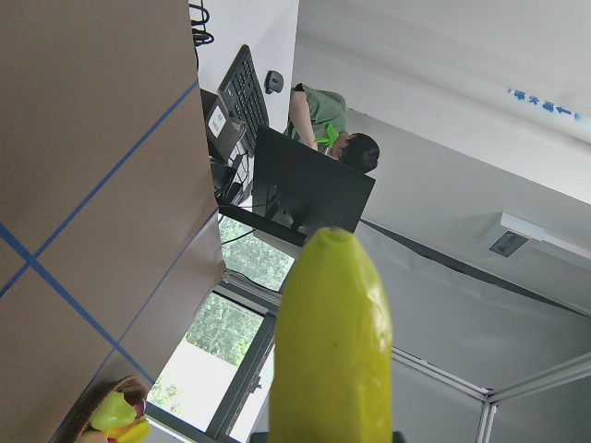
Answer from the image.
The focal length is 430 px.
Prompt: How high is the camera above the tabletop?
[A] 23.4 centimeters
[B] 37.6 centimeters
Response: [B] 37.6 centimeters

